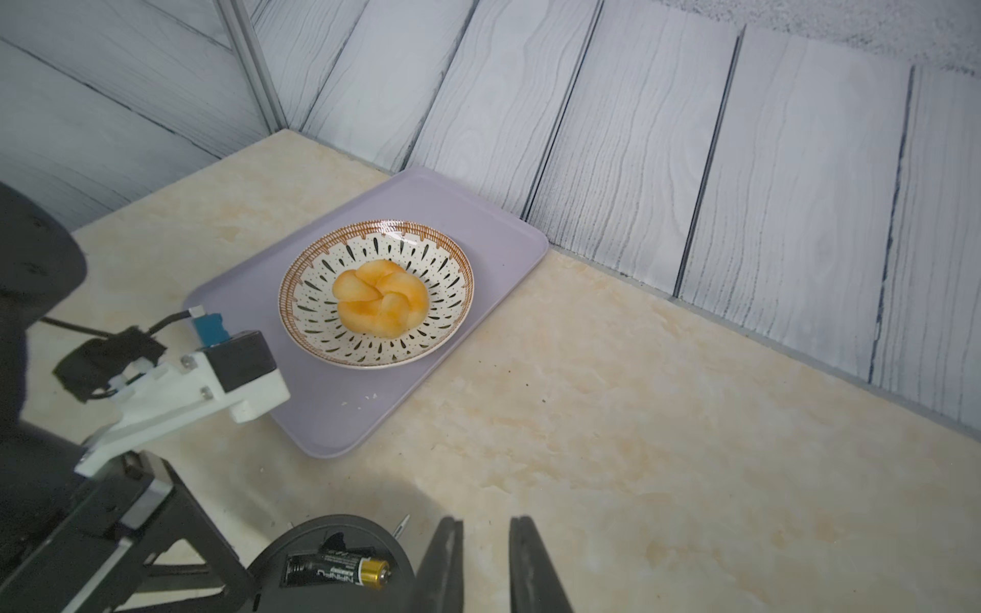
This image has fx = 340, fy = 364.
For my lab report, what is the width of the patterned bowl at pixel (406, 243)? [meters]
Roughly 0.194 m
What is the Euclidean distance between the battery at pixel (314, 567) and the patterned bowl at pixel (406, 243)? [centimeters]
Roughly 31.2 cm
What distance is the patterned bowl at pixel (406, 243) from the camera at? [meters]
Roughly 0.421 m
